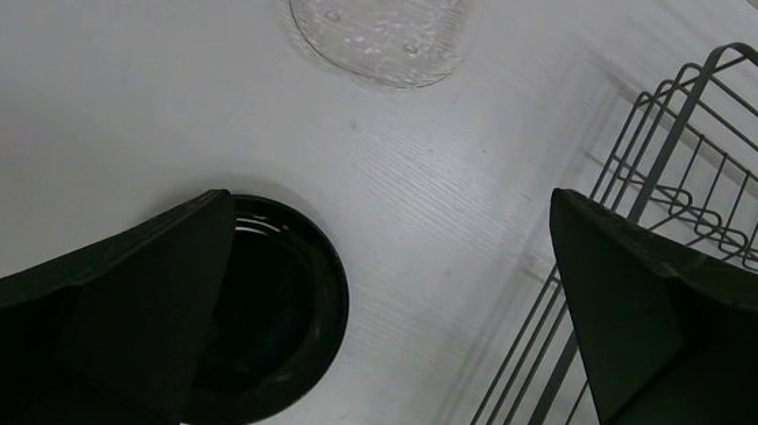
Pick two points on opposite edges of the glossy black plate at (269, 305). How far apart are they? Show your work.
Physical span ≈ 13.8 cm
Edge pixels: (253, 422), (301, 216)
Apparent span = √((301 − 253)² + (422 − 216)²) = 212 px
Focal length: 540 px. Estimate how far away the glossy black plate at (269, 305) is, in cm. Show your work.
Distance = focal length × physical span ÷ apparent span = 540 × 13.8 ÷ 212 = 35.2 cm
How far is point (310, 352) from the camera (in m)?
0.365
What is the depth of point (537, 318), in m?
0.425
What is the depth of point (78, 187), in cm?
33.8
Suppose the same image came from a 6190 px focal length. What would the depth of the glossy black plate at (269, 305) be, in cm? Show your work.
Distance = focal length × physical span ÷ apparent span = 6190 × 13.8 ÷ 212 = 402.9 cm
